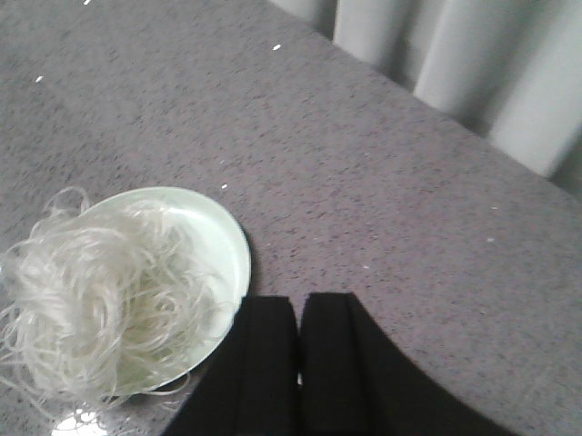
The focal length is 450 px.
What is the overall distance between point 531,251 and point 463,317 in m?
0.098

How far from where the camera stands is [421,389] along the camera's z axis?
0.073 meters

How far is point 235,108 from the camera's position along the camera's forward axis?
1.697 ft

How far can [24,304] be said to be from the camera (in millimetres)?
335

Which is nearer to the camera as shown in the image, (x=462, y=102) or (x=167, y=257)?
(x=167, y=257)

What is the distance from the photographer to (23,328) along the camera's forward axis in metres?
0.328

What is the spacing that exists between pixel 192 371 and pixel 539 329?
0.934ft

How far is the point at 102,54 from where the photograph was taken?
1.862 ft

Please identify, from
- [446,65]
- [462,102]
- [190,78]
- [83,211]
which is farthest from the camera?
[190,78]

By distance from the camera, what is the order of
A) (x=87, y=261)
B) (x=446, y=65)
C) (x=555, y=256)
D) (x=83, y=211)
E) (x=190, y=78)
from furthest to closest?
1. (x=190, y=78)
2. (x=446, y=65)
3. (x=83, y=211)
4. (x=555, y=256)
5. (x=87, y=261)

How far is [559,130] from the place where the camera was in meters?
0.413

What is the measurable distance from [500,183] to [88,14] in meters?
0.561

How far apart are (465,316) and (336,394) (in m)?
0.337

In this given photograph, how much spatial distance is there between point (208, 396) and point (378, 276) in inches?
13.36

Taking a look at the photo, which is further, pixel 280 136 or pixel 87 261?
pixel 280 136

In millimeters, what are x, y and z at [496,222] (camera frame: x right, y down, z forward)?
(198, 14, 430)

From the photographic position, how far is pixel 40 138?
1.618 feet

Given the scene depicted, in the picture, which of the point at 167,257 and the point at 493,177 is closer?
the point at 167,257

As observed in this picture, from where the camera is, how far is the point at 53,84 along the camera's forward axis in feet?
1.771

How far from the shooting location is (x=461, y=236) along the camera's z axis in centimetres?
42.2

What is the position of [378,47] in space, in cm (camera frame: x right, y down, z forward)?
(11.1, -19.6, 55.1)

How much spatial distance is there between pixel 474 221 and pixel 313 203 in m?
0.154

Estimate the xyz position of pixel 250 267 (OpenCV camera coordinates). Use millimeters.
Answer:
(-32, 51, 381)
